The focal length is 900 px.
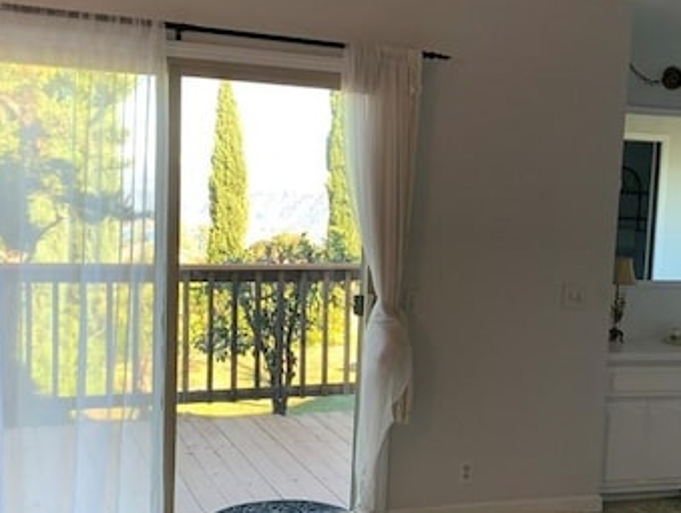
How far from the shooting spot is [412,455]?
13.9 ft

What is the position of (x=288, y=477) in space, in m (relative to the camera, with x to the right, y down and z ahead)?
(-0.26, 1.10, 4.41)

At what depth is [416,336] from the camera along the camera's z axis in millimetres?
4180

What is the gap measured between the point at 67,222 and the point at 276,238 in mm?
961

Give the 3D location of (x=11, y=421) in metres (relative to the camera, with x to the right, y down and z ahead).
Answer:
(-1.30, 0.65, 3.57)

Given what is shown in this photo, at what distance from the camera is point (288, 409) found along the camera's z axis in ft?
14.5

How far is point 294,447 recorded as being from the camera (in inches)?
177

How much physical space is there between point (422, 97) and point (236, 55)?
0.87 m

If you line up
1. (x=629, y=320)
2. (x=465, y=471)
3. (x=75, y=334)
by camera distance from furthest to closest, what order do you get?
1. (x=629, y=320)
2. (x=465, y=471)
3. (x=75, y=334)

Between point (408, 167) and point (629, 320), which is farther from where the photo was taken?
point (629, 320)

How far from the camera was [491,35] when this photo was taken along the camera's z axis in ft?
13.9

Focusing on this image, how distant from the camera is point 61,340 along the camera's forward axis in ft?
11.8

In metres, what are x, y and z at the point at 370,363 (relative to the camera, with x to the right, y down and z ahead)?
(0.14, 0.48, 4.05)

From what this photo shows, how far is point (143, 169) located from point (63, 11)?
67 centimetres

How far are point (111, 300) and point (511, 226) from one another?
1.90 meters

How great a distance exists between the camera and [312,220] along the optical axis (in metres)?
4.15

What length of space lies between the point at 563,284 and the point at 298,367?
1.38 meters

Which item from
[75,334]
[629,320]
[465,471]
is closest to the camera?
[75,334]

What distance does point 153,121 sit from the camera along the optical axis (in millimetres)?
3686

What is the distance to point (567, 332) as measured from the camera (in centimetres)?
445

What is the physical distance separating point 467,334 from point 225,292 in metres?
1.17

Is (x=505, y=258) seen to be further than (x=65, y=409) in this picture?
Yes
